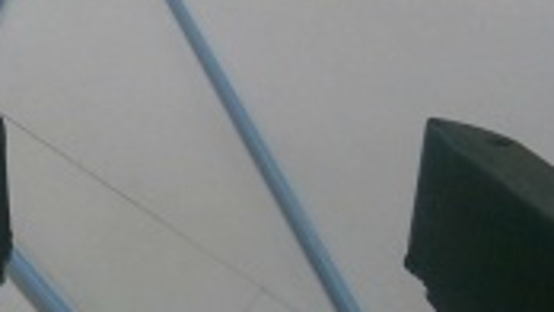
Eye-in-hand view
How far does the camera sit from the spot at pixel (514, 198)? Use cm.
8.5
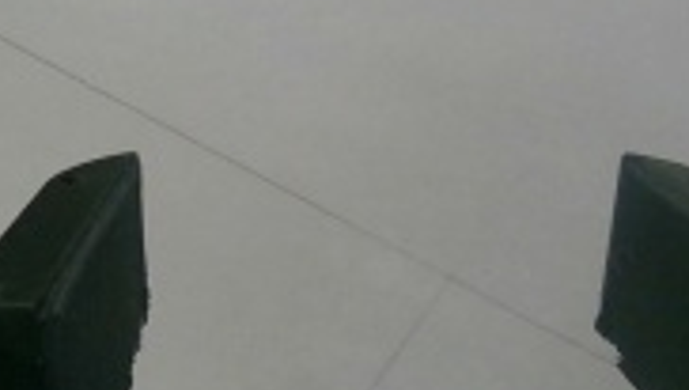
How far does the camera sit from the spot at pixel (107, 263)? Use cm.
8.4
